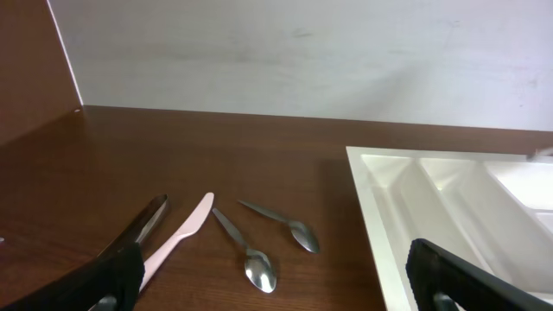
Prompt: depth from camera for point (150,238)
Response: Approx. 12.5 inches

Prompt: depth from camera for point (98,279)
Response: Approx. 2.8 inches

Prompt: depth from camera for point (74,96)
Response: Approx. 25.0 inches

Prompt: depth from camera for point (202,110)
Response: Approx. 25.2 inches

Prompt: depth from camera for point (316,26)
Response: Approx. 20.7 inches

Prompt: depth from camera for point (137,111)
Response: Approx. 25.0 inches

